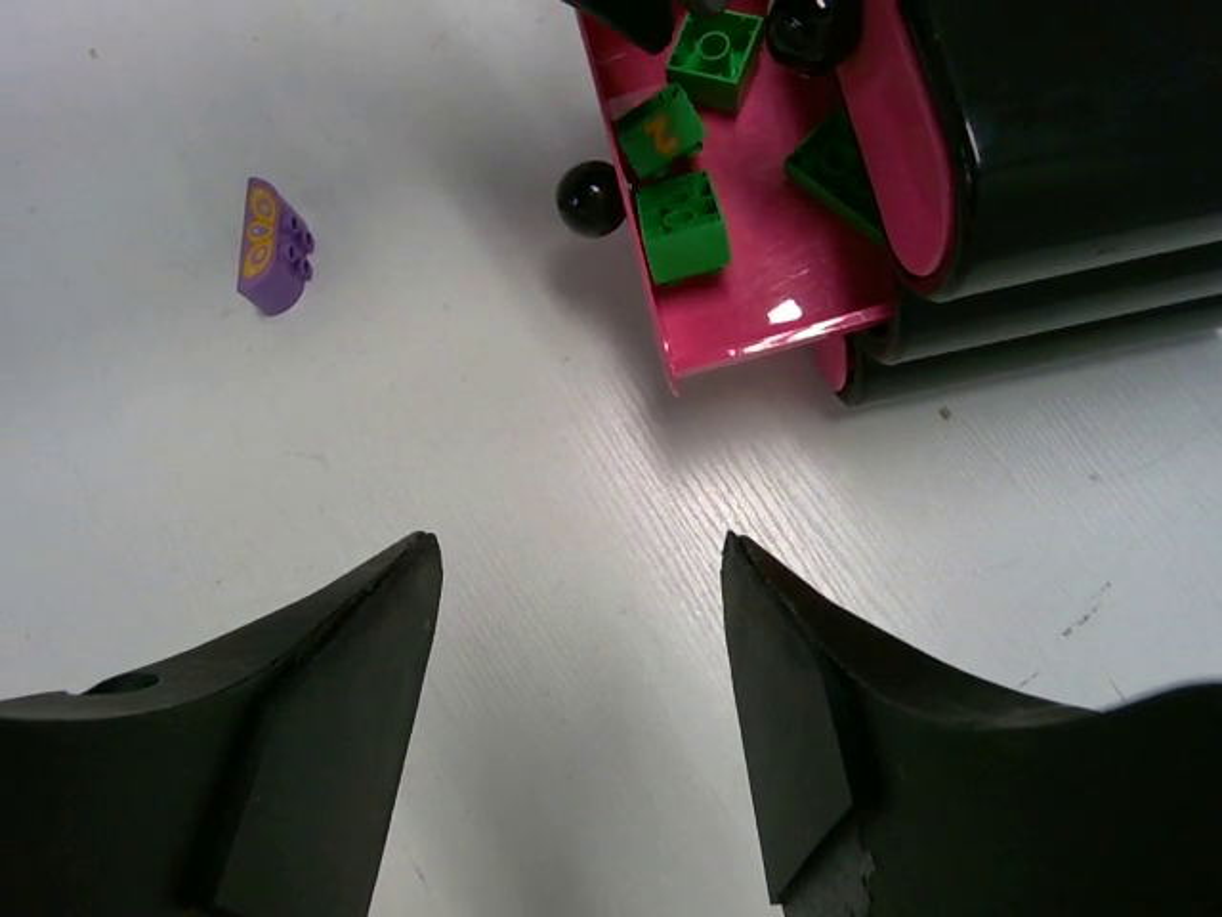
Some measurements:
Question: To bring the green lego at pixel <684, 239> to the purple lego at pixel <277, 243>, should the robot move it toward the left or the right side of the image?
Answer: Left

Question: width of the purple lego at pixel <277, 243> more than 2 centimeters?
Answer: Yes

Question: Based on the photo, is the green lego at pixel <684, 239> too wide to grip with fingers that open to 8 centimeters?
Answer: No

